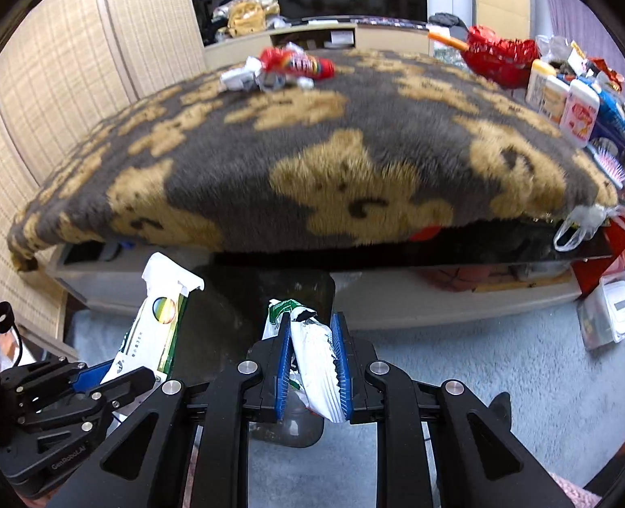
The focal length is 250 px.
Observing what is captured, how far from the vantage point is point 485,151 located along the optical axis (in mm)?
140

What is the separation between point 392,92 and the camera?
213mm

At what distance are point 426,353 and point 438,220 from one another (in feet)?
1.143

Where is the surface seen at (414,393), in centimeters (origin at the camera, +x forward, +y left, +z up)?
(6.1, -3.0, -4.1)

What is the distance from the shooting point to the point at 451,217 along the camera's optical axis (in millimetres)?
183

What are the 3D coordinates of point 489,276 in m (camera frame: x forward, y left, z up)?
(0.384, -0.334, -0.041)

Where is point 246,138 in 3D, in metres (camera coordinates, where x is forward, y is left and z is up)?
(0.175, 0.051, 0.090)

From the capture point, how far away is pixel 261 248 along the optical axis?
228 millimetres

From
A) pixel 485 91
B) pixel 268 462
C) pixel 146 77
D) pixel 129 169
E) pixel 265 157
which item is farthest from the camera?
pixel 146 77

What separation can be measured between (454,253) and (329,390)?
0.297 meters

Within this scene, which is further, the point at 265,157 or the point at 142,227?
the point at 142,227

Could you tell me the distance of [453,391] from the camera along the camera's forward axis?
0.058 metres

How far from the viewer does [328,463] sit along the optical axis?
1.067 ft

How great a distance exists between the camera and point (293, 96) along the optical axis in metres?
0.224

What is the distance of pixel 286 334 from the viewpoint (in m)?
0.099

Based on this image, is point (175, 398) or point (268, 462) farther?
point (268, 462)

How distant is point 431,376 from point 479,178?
1.316 ft

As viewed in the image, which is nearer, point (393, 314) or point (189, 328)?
point (189, 328)

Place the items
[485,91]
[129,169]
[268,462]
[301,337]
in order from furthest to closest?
[268,462] > [485,91] > [129,169] > [301,337]

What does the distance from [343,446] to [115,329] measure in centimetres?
64.3

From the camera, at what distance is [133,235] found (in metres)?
0.213

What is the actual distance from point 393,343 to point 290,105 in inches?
17.19
